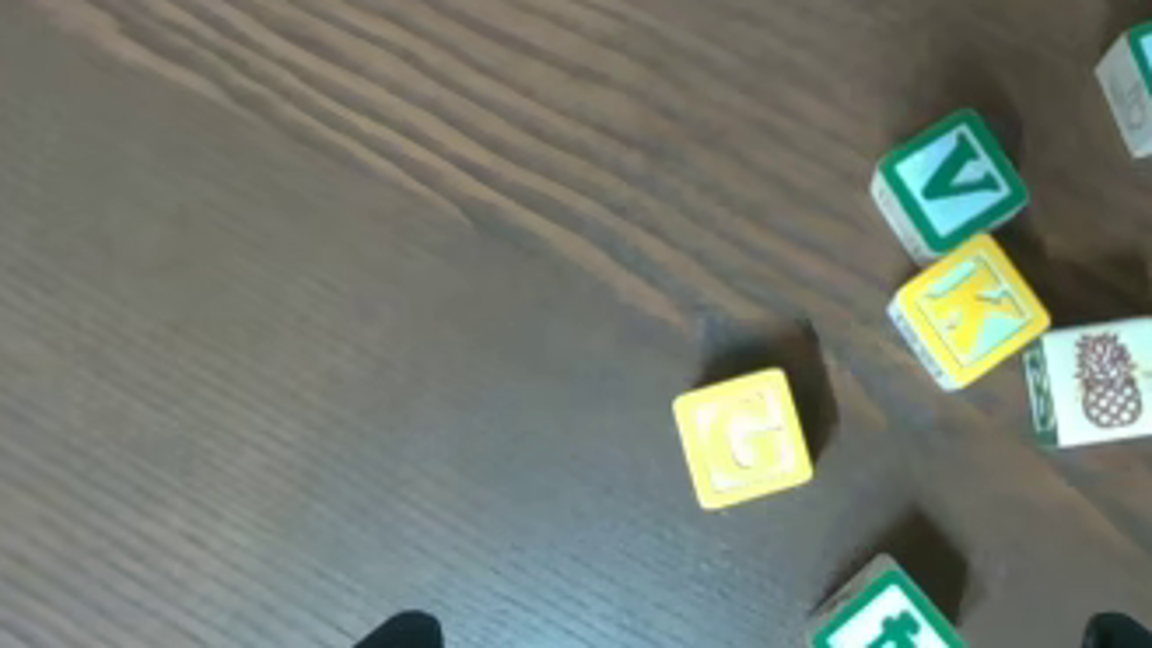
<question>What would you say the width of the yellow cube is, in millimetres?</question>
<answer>~31mm</answer>
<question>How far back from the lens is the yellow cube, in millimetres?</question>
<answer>~292mm</answer>
